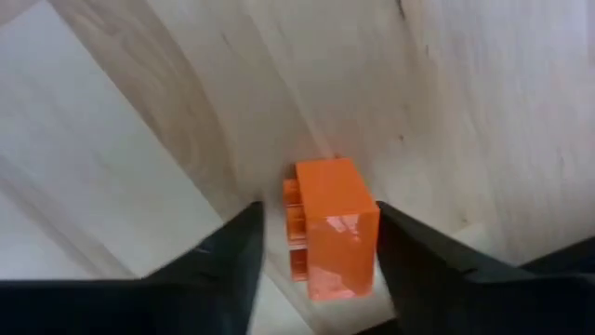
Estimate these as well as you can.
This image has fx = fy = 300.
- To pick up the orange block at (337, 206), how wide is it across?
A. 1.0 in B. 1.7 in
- A.
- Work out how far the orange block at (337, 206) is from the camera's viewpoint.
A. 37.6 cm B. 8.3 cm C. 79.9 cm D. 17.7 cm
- B.
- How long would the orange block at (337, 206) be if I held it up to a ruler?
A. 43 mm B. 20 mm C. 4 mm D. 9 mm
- A.
